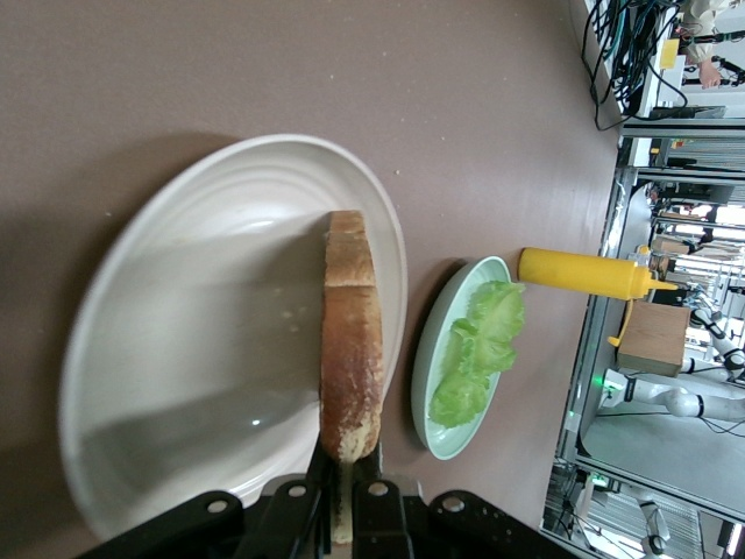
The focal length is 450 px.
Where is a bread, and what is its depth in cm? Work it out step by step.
Position in the image: (350, 331)
Opposite edges: (321, 337), (381, 337)
Span in the image = 381 − 321 = 60 px
Actual span ≈ 1.7 cm
Depth = focal length × actual span / span in the image = 450 × 1.7 / 60 = 12.8 cm
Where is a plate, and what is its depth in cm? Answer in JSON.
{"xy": [190, 377], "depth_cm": 19.6}
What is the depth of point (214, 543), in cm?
10.4
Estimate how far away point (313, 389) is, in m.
0.268
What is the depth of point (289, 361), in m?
0.247
